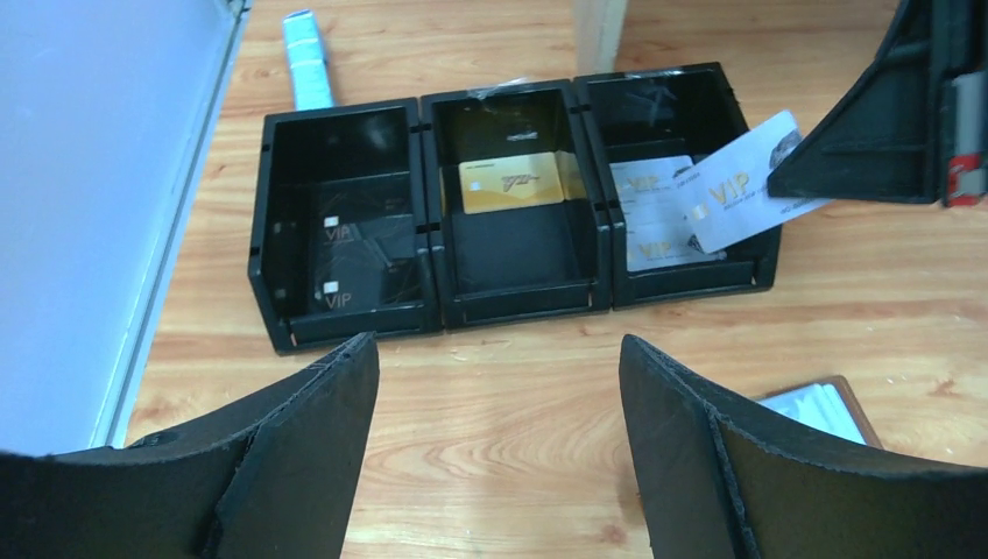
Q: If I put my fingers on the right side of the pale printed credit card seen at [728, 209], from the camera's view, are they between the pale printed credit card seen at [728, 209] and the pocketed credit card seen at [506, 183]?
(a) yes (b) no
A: (b) no
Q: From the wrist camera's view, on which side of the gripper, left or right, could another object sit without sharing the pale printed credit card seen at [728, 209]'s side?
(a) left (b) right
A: (a) left
